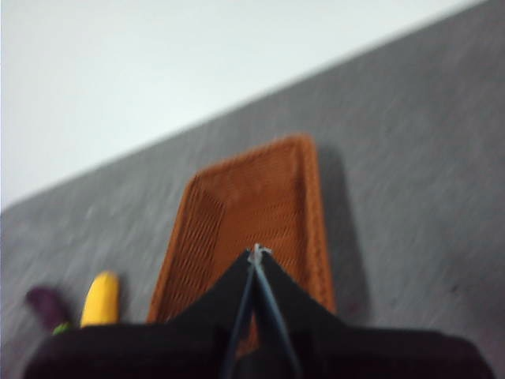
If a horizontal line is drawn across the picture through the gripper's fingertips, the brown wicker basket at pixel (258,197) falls above it.
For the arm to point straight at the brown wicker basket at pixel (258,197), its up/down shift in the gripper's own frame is 11.7 cm down.
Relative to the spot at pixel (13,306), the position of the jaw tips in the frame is higher.
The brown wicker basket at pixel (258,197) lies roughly 35.9 cm from the fingertips.
